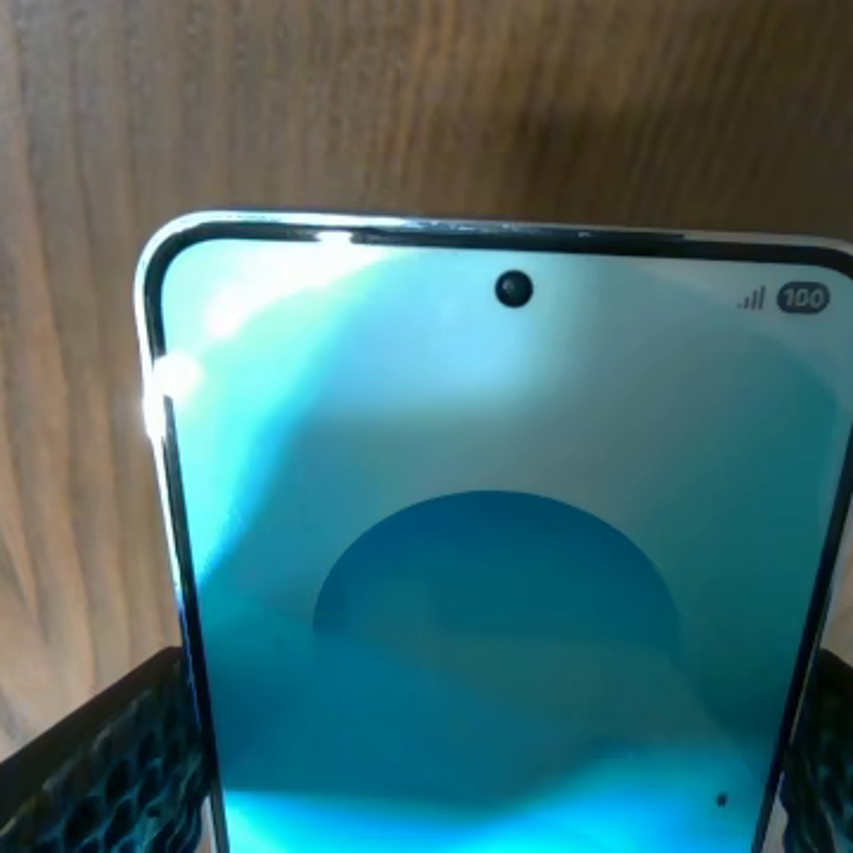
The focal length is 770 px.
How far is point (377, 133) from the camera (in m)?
0.118
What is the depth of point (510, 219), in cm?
12.9
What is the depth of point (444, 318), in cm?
7.6
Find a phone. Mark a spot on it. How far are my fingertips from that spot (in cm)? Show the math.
Where the fingertips would meet: pixel (474, 701), depth ≈ 9.5 cm
Phone: pixel (510, 427), depth ≈ 8.0 cm
Ahead = object depth - fingertip depth = 8.0 - 9.5 = -1.5 cm
Right of the fingertips ≈ 0.4 cm
Down from the fingertips ≈ -3.4 cm
Straight-line distance = sqrt(ahead^2 + right^2 + down^2) = sqrt((-1.5)^2 + 0.4^2 + (-3.4)^2) = 3.7 cm
